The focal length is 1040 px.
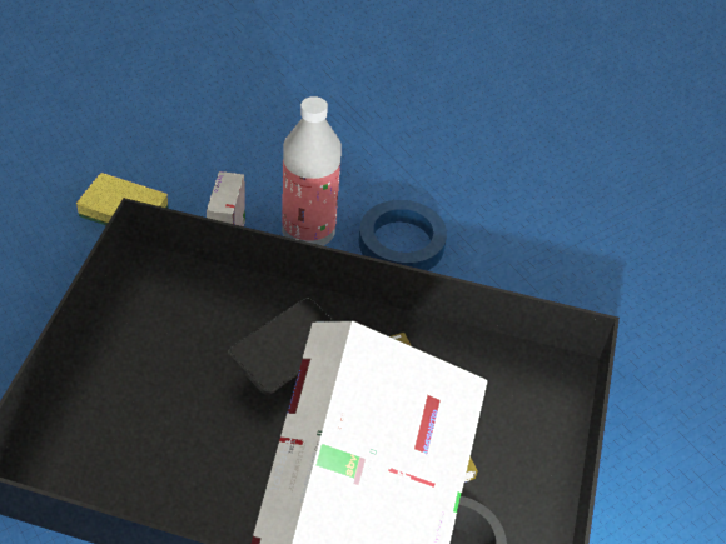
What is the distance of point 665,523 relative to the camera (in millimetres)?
1098

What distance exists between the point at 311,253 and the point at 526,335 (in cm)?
27.2

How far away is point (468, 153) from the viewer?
1461mm

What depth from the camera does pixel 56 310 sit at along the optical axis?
1.13 metres

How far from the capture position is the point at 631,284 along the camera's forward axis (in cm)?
131.8

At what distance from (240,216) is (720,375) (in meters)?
0.60

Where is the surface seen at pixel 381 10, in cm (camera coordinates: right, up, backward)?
(2.9, 42.1, -167.6)

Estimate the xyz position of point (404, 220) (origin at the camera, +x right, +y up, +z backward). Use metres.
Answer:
(0.054, 0.067, -1.360)

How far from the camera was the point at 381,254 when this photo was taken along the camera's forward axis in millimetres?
1289

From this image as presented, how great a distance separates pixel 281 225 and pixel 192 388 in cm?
27.8

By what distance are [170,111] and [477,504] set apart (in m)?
0.75

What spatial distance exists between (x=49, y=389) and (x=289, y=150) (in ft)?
1.28

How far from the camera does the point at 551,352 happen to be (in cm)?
123.4

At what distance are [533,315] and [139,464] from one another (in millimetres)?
475

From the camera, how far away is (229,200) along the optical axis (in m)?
1.25

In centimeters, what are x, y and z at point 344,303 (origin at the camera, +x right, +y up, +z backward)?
(-2.2, -3.8, -126.0)

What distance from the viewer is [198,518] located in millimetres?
1055

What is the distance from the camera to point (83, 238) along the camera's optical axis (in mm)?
1304
